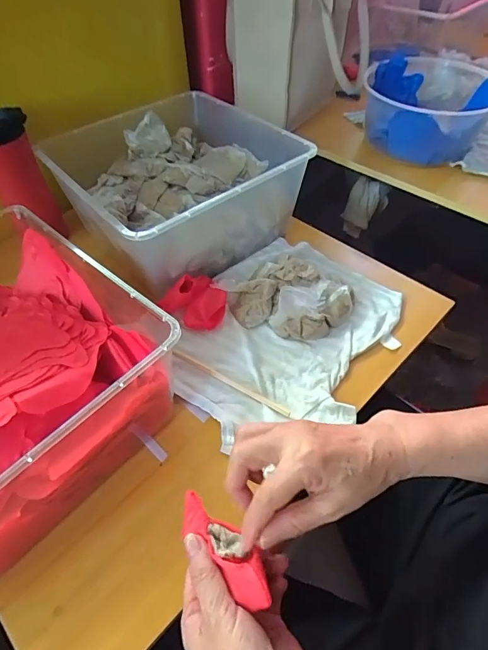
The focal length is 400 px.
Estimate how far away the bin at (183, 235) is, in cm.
61.1
